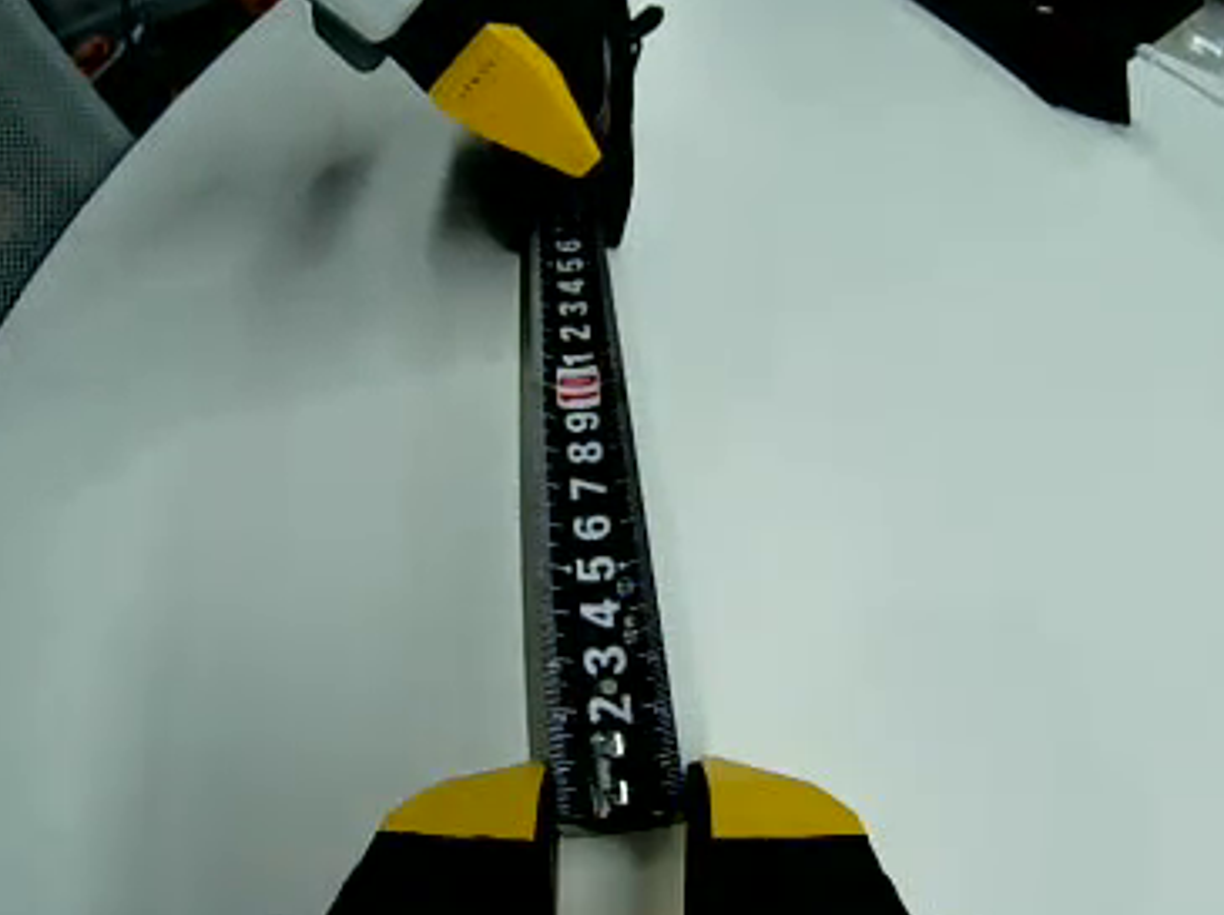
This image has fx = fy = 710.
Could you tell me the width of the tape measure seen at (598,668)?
around 2.5 cm

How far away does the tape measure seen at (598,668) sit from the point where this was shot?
around 12.0 cm

